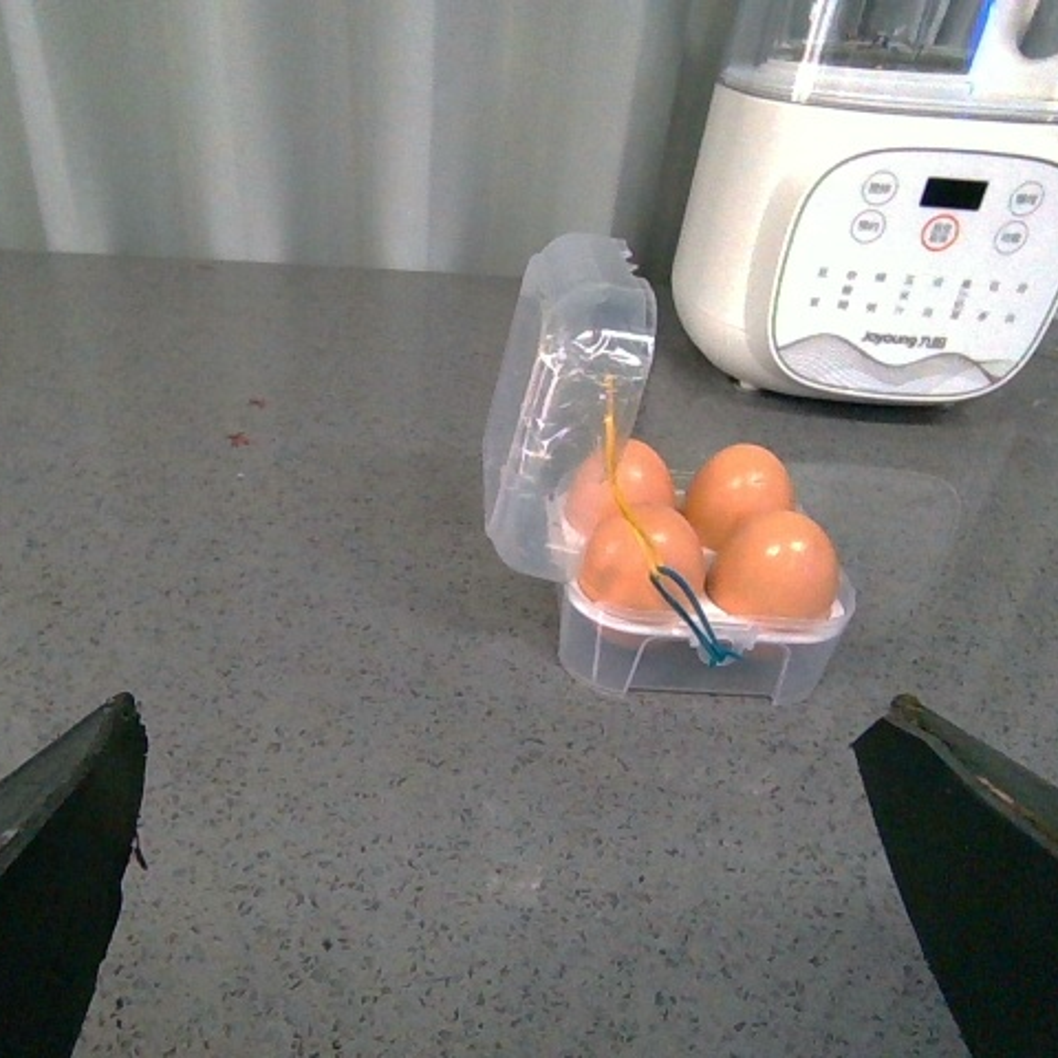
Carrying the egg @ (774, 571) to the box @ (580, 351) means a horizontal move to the left in the frame.
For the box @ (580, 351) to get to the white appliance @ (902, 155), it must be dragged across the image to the right.
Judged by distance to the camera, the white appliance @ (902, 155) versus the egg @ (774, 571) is farther.
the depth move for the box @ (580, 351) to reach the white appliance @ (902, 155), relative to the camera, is farther
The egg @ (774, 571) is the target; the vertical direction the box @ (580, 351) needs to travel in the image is down.
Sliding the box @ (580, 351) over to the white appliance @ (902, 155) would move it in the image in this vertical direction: up.
